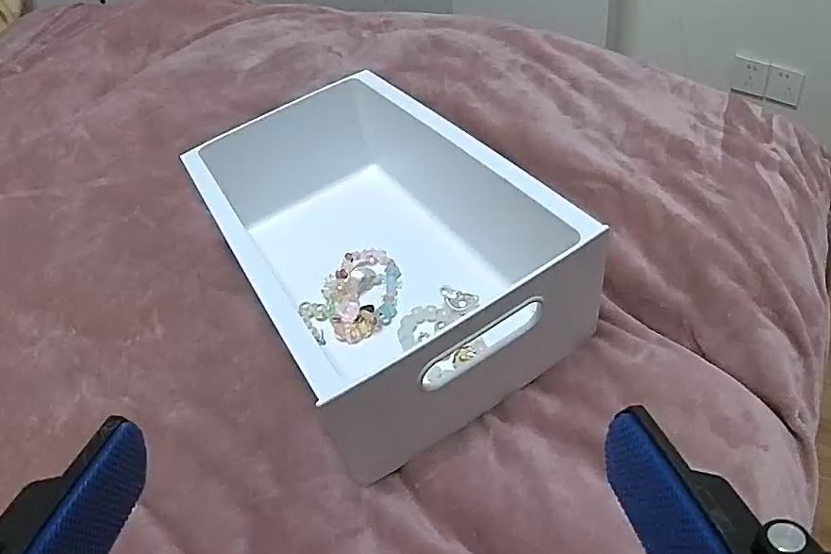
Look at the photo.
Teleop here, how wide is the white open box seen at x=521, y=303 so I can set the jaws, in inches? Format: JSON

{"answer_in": 7.1}

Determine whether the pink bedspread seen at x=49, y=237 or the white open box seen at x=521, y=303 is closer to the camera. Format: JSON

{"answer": "white open box"}

